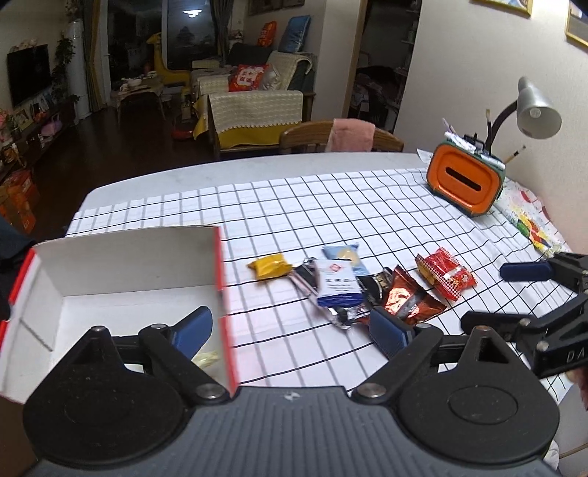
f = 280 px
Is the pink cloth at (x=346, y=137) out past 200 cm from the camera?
No.
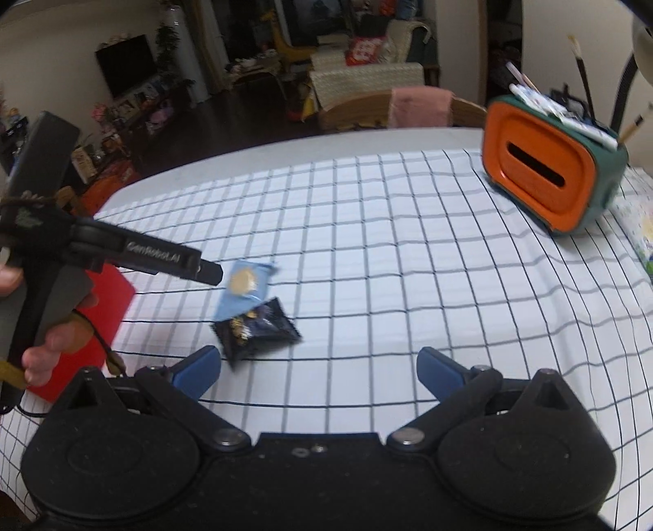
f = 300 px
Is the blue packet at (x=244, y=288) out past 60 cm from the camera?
No.
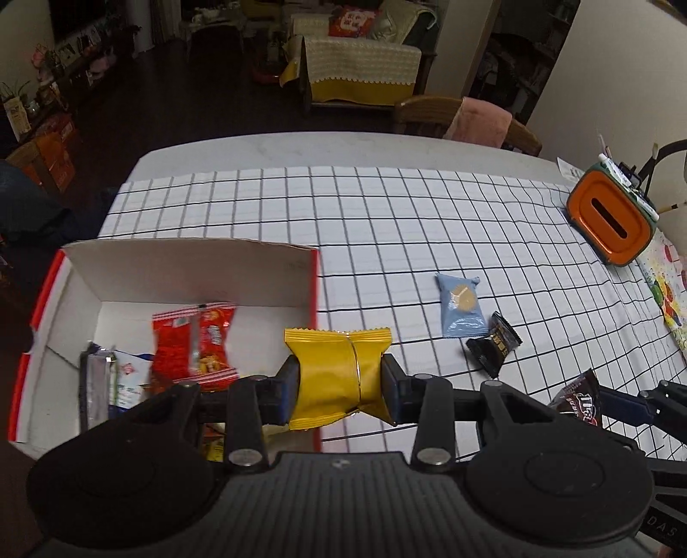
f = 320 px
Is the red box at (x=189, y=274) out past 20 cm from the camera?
Yes.
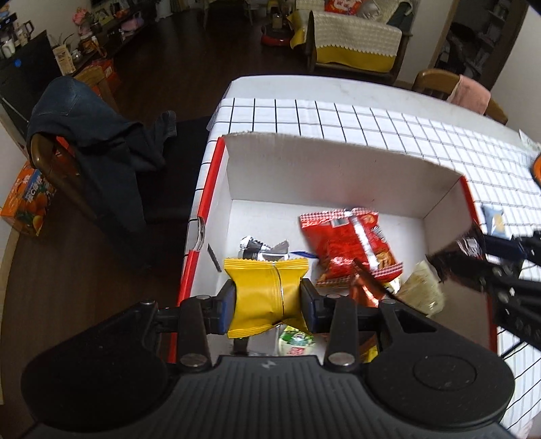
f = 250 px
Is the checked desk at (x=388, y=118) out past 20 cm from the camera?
Yes.
